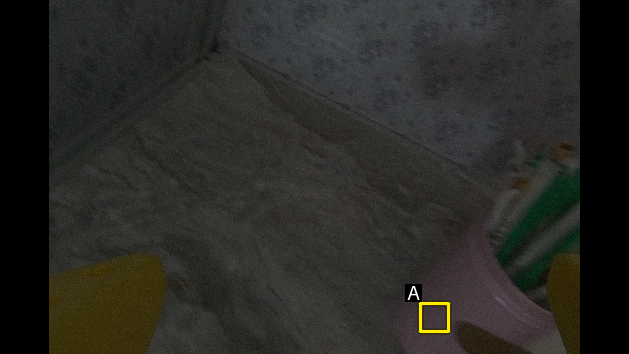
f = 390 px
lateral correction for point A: Right.
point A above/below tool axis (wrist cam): Down 23.0 centimetres.
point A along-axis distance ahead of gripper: 17.2 centimetres.
